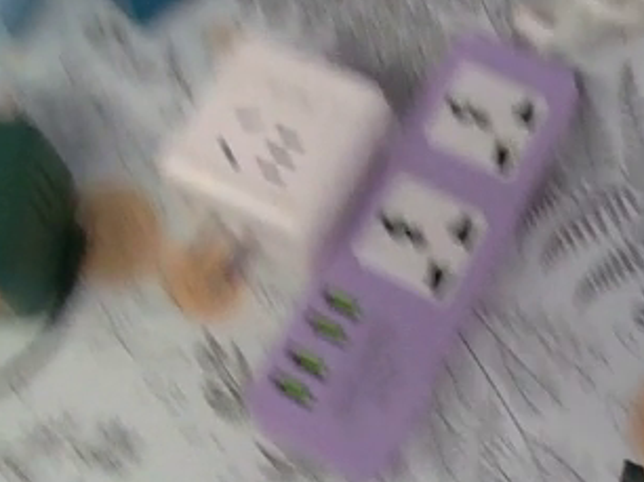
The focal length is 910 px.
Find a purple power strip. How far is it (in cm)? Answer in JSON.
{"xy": [348, 379], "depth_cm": 28.0}
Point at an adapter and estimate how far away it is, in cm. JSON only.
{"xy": [268, 154], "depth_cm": 27.9}
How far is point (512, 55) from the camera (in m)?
0.323
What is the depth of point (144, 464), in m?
0.301
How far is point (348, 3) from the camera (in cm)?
36.7
